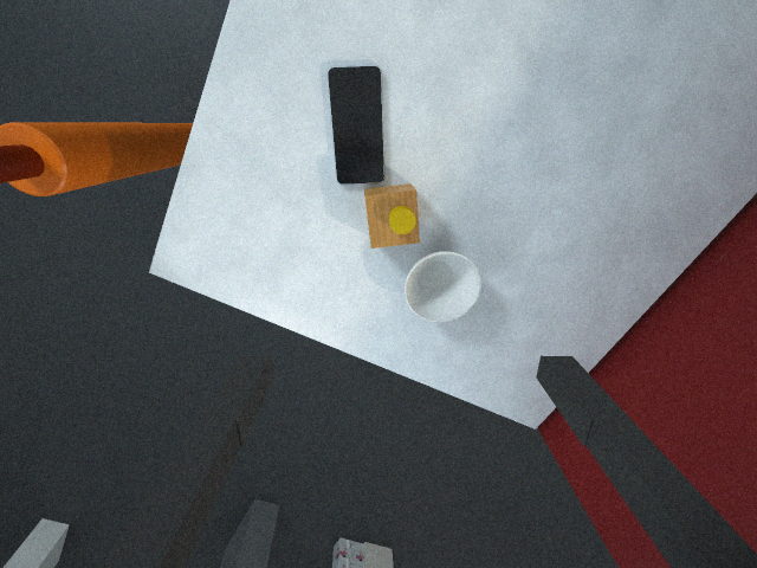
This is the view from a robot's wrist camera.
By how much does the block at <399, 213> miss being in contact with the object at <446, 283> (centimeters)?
2.4

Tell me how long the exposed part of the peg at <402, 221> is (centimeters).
1.7

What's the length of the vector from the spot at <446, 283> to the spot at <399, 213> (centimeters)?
17.0

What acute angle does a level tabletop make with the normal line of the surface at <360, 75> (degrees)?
90

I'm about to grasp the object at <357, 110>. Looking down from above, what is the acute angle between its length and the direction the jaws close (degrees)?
87

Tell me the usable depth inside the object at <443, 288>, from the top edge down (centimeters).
4.8

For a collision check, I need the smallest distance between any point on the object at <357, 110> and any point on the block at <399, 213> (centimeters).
0.6

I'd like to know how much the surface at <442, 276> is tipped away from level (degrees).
0

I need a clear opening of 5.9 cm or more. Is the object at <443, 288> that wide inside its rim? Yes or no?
Yes.

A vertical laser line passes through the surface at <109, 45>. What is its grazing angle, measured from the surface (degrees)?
90

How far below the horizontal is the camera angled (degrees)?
65

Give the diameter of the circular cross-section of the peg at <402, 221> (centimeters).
3.4

